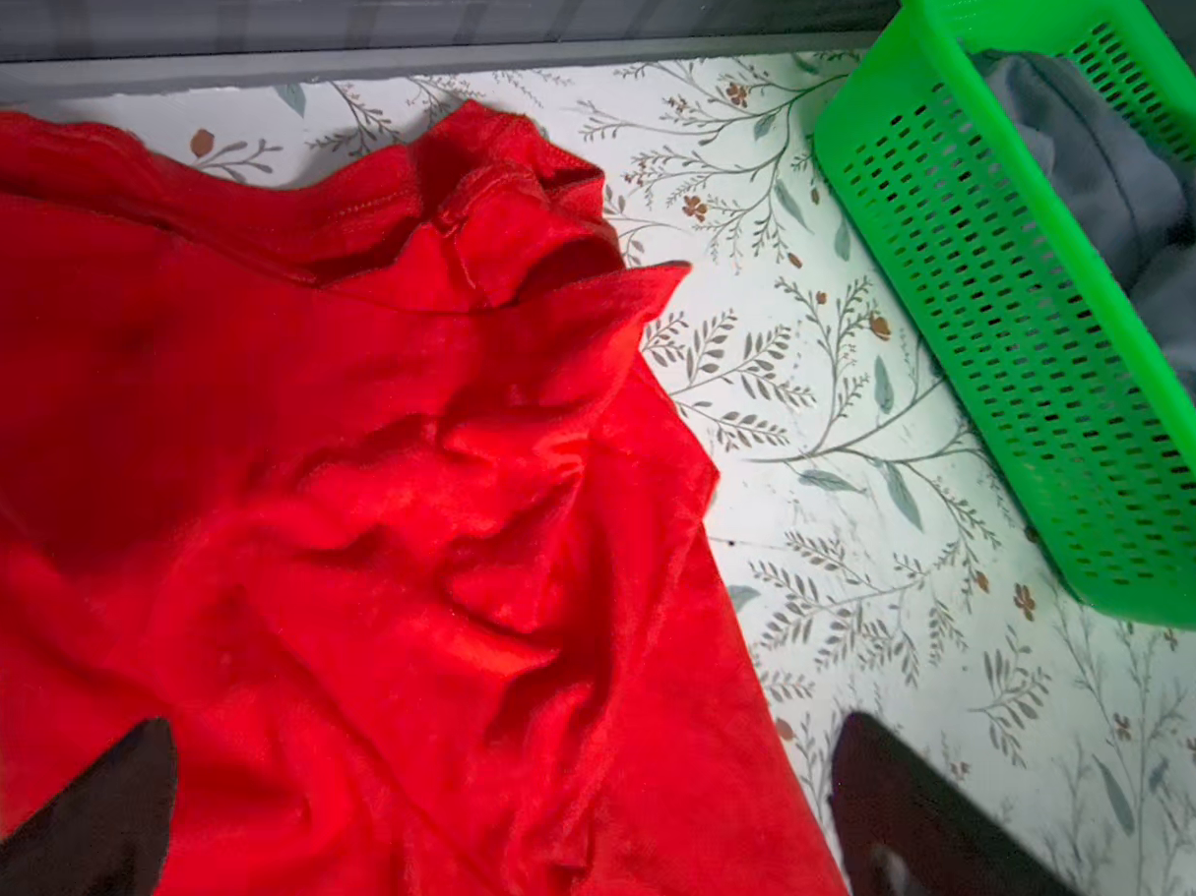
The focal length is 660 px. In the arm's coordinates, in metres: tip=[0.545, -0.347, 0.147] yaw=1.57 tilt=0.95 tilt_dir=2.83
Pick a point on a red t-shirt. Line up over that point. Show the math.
Red t-shirt: at (326, 476)
Where the gripper would land: (336, 728)
Error right in the image ≈ -0.012 m
Error up in the image ≈ 0.067 m
Image right, in the arm's axes = (cos(yaw), sin(yaw)) = (cos(1.57), sin(1.57)) = (0.001, 1.000)
Image up, in the arm's axes = (-sin(yaw), cos(yaw)) = (-1.000, 0.001)
Move = error right × image right + error up × image up = -0.012 × (0.001, 1.000) + 0.067 × (-1.000, 0.001) = (-0.067, -0.012) m
New position = tip + move = (0.545, -0.347) + (-0.067, -0.012) = (0.478, -0.359) m
Distance to move = √((-0.067)² + (-0.012)²) = 0.068 m
Lined up before the move (within 0.02 m)? 0.068 ≥ 0.02, so no
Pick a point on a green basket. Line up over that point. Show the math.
Green basket: at (1160, 541)
Where the gripper would land: (336, 728)
Error right in the image ≈ 0.361 m
Error up in the image ≈ 0.064 m
Image right, in the arm's axes = (cos(yaw), sin(yaw)) = (cos(1.57), sin(1.57)) = (0.001, 1.000)
Image up, in the arm's axes = (-sin(yaw), cos(yaw)) = (-1.000, 0.001)
Move = error right × image right + error up × image up = 0.361 × (0.001, 1.000) + 0.064 × (-1.000, 0.001) = (-0.064, 0.361) m
New position = tip + move = (0.545, -0.347) + (-0.064, 0.361) = (0.481, 0.014) m
Distance to move = √((-0.064)² + 0.361²) = 0.367 m
Lined up before the move (within 0.02 m)? 0.367 ≥ 0.02, so no
